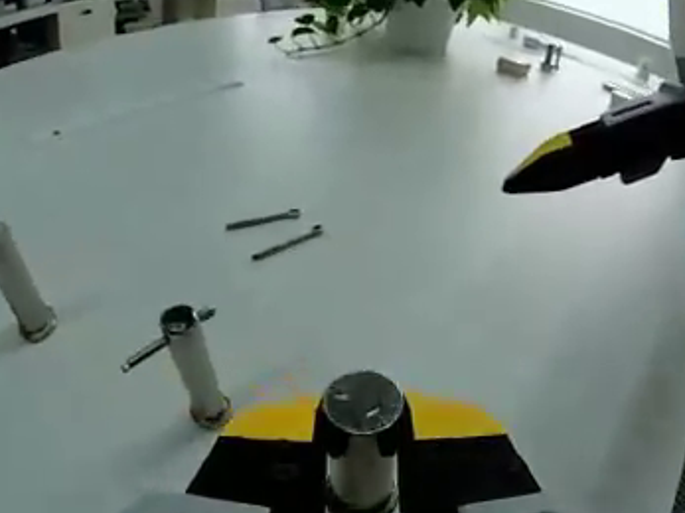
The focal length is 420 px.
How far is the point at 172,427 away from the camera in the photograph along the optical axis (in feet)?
0.526

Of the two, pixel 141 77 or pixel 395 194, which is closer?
pixel 395 194

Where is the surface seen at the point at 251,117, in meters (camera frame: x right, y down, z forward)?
(-0.097, -0.146, 0.420)

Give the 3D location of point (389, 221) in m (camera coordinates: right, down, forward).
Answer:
(0.033, -0.024, 0.291)

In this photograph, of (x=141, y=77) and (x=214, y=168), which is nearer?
(x=214, y=168)

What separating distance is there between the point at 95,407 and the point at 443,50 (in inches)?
33.02

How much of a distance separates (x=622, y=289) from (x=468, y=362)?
0.146m

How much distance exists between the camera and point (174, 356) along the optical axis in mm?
133

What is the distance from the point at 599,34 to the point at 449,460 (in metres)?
2.385

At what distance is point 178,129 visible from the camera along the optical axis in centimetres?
38.7

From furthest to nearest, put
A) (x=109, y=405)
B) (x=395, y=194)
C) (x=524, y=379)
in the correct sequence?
(x=395, y=194) → (x=524, y=379) → (x=109, y=405)

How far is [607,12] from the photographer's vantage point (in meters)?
1.613

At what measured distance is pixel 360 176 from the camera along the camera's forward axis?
0.336 m

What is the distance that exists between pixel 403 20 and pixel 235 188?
1.874ft

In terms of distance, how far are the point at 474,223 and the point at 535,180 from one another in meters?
0.089

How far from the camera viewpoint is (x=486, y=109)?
0.516m

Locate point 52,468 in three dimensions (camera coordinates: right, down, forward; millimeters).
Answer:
(-124, 95, 131)

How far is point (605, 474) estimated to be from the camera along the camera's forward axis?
0.147 m

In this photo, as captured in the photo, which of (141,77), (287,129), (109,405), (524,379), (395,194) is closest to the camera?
(109,405)

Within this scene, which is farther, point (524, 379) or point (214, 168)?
point (214, 168)

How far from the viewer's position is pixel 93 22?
2.108m

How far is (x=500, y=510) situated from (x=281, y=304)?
176 millimetres

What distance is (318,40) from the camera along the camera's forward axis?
2.475 ft
